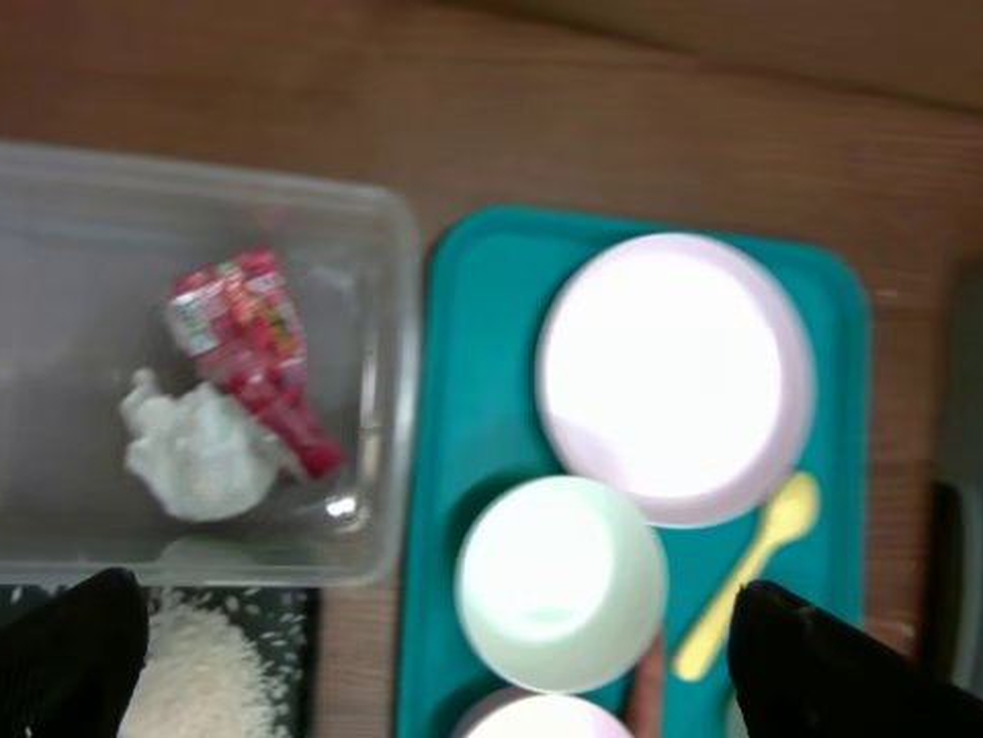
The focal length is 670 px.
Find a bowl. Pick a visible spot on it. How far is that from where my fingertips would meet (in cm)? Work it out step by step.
Where the fingertips would meet: at (433, 606), depth: about 9.5 cm
Bowl: at (564, 583), depth: about 40.4 cm
Ahead = object depth - fingertip depth = 40.4 - 9.5 = 30.9 cm
Right of the fingertips: about 7.6 cm
Down from the fingertips: about 9.6 cm
Straight-line distance = sqrt(ahead^2 + right^2 + down^2) = sqrt(30.9^2 + 7.6^2 + 9.6^2) = 33.2 cm
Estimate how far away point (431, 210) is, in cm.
42.4
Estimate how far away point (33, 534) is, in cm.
36.6
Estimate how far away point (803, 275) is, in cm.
46.2
